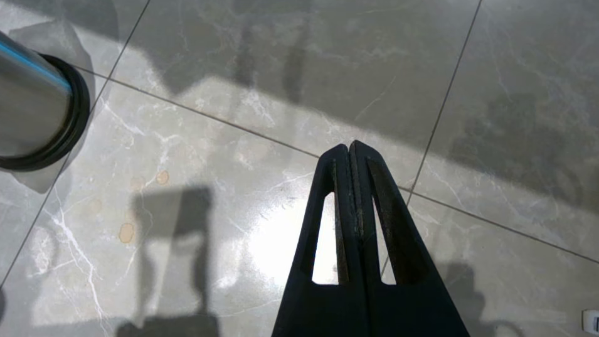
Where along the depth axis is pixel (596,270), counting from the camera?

59.2cm

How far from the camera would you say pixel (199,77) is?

74.7cm

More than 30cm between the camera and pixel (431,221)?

Yes

